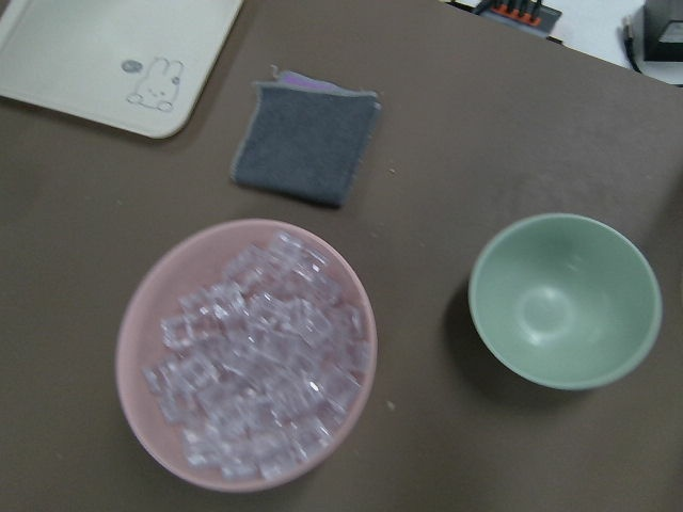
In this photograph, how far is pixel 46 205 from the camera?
0.544 m

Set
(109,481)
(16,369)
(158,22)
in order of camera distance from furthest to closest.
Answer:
(158,22) → (16,369) → (109,481)

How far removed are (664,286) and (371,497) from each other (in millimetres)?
301

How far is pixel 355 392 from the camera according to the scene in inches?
14.06

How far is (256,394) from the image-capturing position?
39.4 centimetres

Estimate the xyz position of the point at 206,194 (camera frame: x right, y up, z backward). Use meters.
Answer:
(-0.141, 0.062, -0.512)

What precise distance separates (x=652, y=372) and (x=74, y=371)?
0.523 m

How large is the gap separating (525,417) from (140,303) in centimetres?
32.8

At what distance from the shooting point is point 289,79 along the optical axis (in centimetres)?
52.0

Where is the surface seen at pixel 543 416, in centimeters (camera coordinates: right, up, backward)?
(16.4, -13.2, -40.2)

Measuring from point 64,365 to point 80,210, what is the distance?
0.164 m

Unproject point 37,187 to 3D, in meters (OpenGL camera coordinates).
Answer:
(-0.342, 0.075, -0.552)

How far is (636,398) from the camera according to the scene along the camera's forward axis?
1.292ft

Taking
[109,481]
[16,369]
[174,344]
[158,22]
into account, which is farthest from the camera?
[158,22]

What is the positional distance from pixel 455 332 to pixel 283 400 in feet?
0.520

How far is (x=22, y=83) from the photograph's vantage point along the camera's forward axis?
1.951 feet

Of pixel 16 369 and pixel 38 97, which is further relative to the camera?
pixel 38 97

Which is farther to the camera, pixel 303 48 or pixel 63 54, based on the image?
pixel 63 54

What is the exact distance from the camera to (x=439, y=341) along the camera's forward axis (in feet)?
1.417

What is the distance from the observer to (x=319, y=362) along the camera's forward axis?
39.1 cm

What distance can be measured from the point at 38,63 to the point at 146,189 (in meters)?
0.241

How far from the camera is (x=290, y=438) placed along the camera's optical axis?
1.249 feet

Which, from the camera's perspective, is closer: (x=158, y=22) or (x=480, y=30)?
(x=480, y=30)
